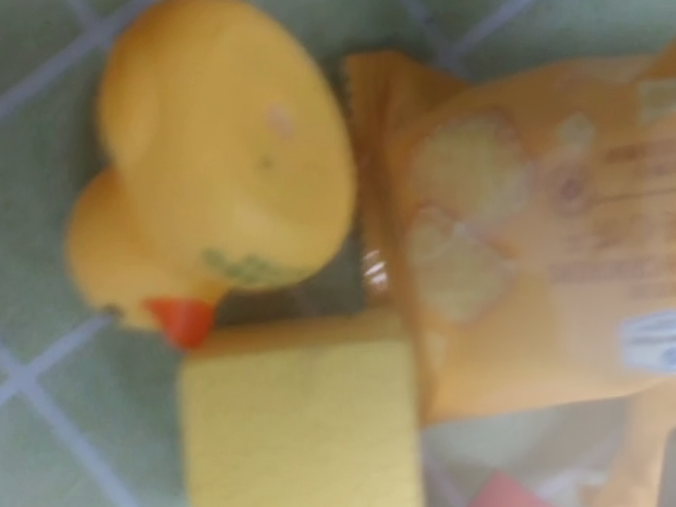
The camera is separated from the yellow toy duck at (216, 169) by 143 millimetres.
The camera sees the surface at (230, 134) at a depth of 147 millimetres.
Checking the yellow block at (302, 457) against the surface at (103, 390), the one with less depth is the yellow block at (302, 457).
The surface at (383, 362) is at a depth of 151 millimetres.
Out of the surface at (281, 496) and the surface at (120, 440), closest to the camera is the surface at (281, 496).
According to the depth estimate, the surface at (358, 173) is 177 millimetres from the camera.
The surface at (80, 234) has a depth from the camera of 157 millimetres.
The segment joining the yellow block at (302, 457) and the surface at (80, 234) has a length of 52 millimetres.
